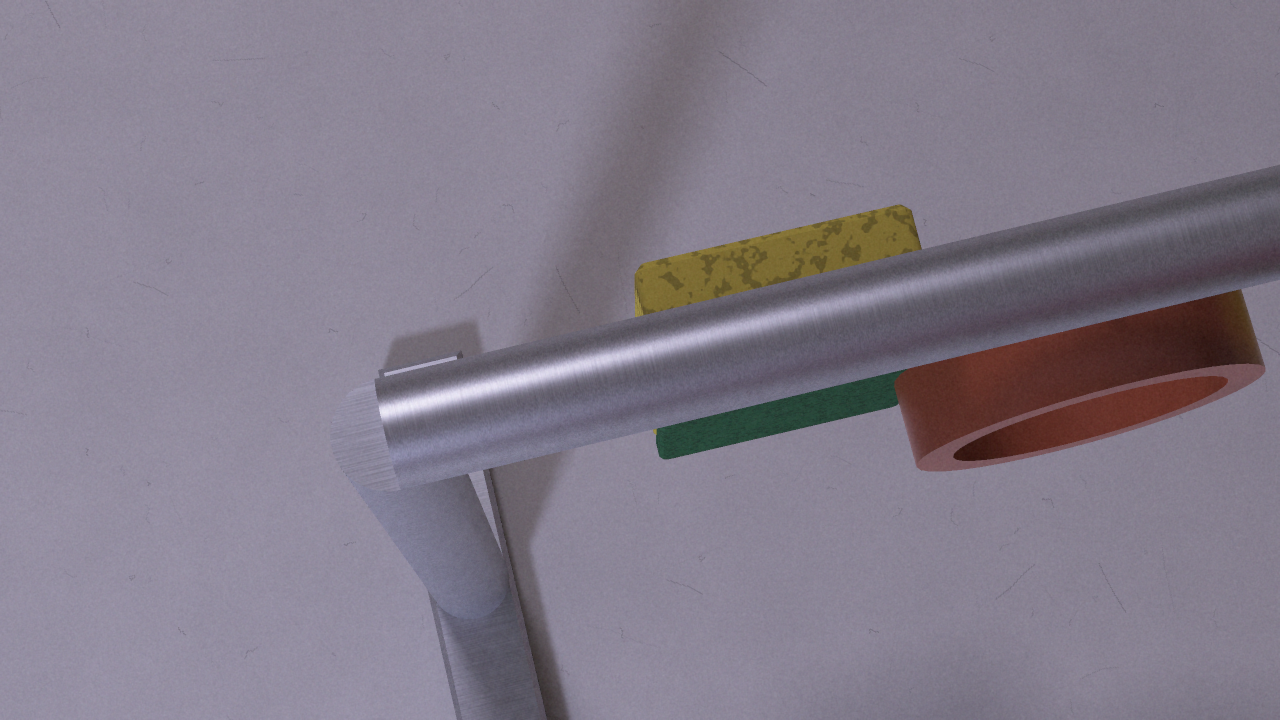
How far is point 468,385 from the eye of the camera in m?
0.59

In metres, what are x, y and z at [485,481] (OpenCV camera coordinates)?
(-0.054, 0.042, 0.887)

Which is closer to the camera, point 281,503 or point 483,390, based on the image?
point 483,390

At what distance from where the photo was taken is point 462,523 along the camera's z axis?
0.69 meters

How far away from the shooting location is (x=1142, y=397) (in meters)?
0.72

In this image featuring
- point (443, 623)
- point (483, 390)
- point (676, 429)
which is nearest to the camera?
point (483, 390)

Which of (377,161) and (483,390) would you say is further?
(377,161)

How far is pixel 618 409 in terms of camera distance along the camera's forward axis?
592mm

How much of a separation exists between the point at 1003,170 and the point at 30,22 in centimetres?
35.9

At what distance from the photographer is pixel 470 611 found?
2.806 ft

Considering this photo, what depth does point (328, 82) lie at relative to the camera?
0.93 meters

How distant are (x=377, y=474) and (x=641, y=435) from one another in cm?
31.0

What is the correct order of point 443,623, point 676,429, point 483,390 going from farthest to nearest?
point 443,623
point 676,429
point 483,390

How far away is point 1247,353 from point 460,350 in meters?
0.32

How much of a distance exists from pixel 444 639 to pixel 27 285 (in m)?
0.20

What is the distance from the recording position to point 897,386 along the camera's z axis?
0.69m

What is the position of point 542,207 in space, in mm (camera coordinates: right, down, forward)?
(-35, -55, 920)

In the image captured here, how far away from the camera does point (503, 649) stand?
34.47 inches

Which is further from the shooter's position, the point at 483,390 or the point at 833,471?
the point at 833,471

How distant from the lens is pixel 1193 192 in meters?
0.60

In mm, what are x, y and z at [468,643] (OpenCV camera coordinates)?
(-59, 97, 876)

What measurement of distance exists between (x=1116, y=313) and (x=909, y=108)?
13.15 inches
